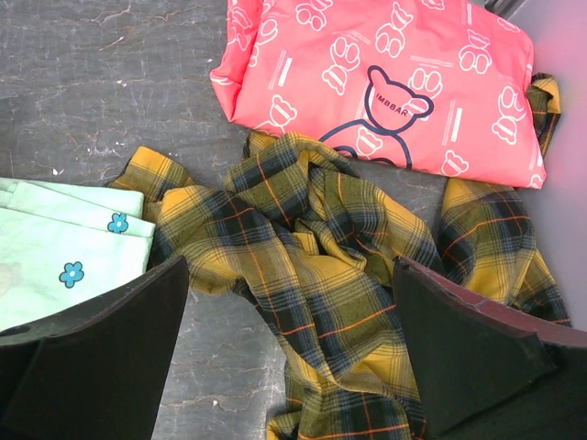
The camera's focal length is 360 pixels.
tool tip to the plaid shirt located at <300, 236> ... 21.7 centimetres
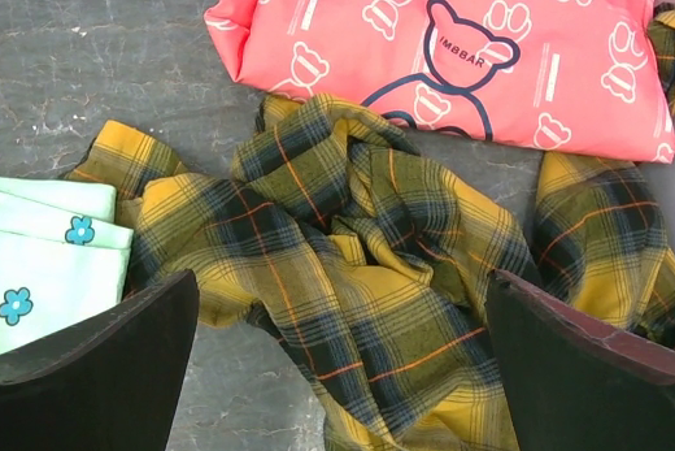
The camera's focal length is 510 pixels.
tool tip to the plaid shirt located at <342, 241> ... 21.9 centimetres
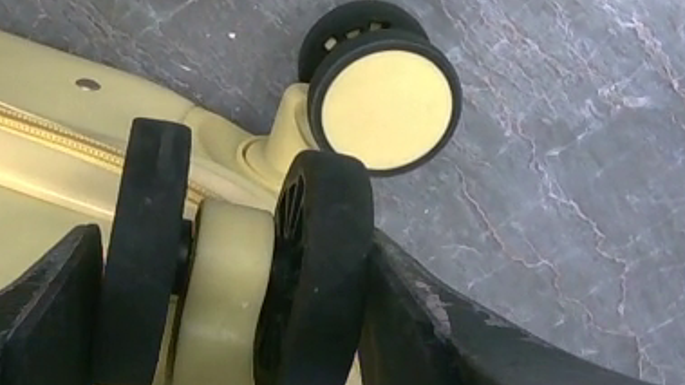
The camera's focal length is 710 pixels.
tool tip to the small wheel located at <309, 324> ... 3.1 centimetres
